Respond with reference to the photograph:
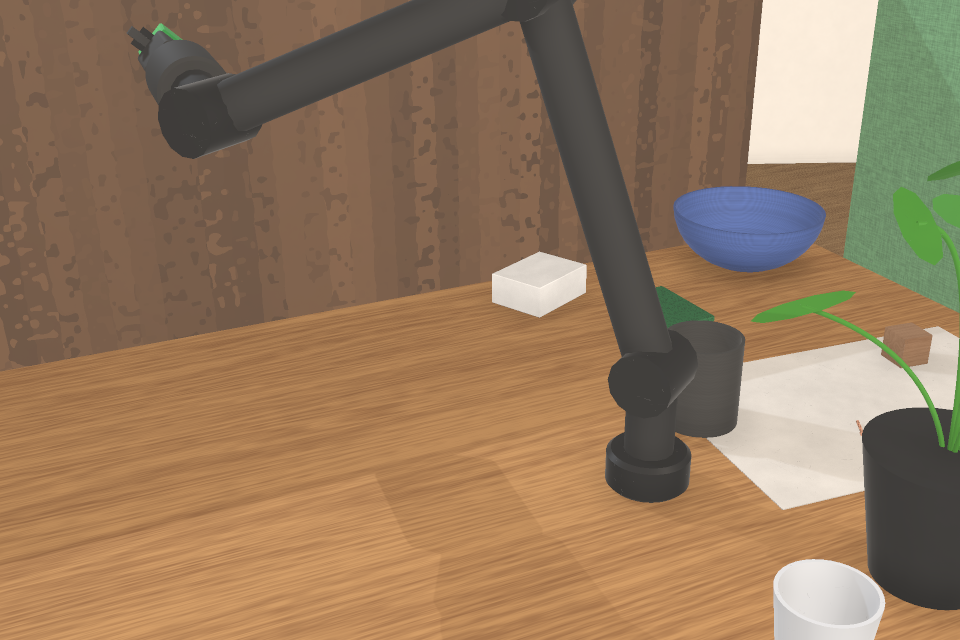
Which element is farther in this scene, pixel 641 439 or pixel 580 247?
pixel 580 247

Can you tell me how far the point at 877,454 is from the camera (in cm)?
80.2

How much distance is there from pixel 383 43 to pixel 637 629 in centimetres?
48.3

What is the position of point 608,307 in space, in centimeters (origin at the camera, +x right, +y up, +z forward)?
(10.7, 1.0, 91.2)

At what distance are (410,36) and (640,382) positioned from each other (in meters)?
0.335

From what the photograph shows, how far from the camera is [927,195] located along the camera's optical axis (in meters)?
1.491

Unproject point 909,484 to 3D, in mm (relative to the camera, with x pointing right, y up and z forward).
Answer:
(303, -116, 770)

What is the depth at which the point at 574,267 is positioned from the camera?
134.0 centimetres

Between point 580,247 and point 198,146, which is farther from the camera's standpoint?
point 580,247

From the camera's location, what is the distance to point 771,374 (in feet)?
3.803

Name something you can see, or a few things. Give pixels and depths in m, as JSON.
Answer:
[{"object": "box", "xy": [539, 284], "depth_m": 1.293}, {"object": "block", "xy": [907, 344], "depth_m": 1.158}]

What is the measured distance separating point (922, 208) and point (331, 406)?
607 millimetres

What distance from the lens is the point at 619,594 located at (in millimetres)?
836

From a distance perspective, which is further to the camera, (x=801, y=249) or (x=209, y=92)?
(x=801, y=249)

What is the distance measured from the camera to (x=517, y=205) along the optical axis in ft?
4.914

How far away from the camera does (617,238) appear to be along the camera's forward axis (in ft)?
2.893

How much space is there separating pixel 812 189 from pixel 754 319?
314.4cm

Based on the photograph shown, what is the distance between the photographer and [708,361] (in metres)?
1.009
